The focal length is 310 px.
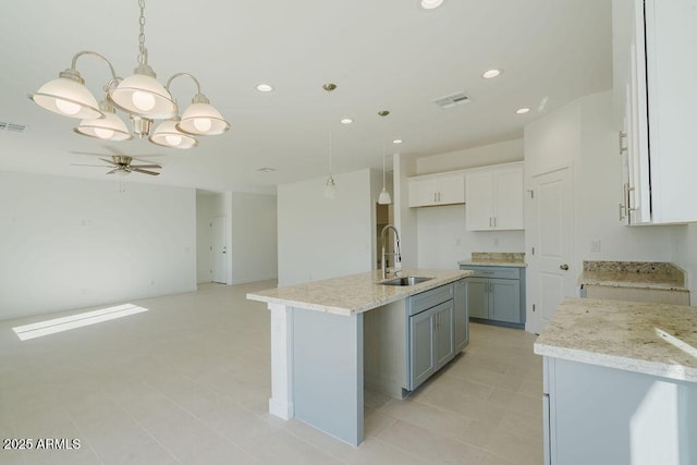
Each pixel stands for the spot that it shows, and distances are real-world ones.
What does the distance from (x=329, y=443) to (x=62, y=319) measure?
19.4ft

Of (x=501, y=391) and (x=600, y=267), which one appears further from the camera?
(x=600, y=267)

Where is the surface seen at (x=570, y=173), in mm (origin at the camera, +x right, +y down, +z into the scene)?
(2526, -670, 3537)

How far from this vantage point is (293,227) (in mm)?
7949

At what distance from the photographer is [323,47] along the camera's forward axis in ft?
7.57

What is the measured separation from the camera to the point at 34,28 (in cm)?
203

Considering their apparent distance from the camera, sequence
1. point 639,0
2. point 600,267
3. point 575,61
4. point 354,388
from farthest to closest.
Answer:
point 600,267, point 575,61, point 354,388, point 639,0

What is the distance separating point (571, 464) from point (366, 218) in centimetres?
542

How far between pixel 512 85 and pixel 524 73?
0.71 feet

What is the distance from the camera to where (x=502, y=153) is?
4.94 m

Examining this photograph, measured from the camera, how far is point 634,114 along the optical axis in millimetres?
1155

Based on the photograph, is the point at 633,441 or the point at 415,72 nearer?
the point at 633,441

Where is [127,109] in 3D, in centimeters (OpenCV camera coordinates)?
(-109, -61, 153)

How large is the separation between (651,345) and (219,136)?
459 centimetres

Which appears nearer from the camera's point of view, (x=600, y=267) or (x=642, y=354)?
(x=642, y=354)

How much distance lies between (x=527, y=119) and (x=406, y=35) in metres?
2.54

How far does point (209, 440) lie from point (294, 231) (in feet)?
19.8

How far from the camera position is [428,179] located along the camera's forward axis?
5270 mm

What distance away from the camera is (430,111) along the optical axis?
3.60 meters

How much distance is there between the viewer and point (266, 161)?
573cm

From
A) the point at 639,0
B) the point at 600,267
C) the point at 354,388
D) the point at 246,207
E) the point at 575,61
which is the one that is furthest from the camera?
the point at 246,207

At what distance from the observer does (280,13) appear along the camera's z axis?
1950 mm

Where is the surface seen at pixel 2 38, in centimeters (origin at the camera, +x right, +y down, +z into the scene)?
(-236, -132, 212)
